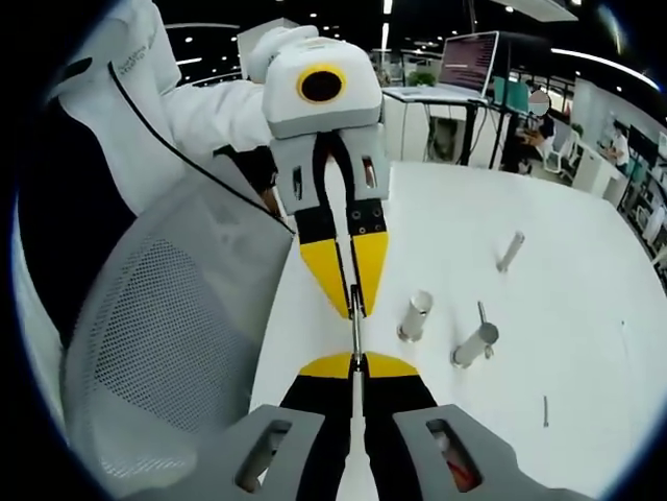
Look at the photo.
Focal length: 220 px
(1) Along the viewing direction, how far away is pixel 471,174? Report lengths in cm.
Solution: 44.5 centimeters
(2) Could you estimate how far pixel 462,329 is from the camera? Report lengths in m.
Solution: 0.206 meters
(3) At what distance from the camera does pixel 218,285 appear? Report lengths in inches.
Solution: 8.6 inches
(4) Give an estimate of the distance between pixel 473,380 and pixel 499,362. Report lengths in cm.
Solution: 3.7 centimeters
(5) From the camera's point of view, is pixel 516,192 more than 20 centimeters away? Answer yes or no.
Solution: yes
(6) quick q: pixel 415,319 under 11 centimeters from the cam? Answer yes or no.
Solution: no
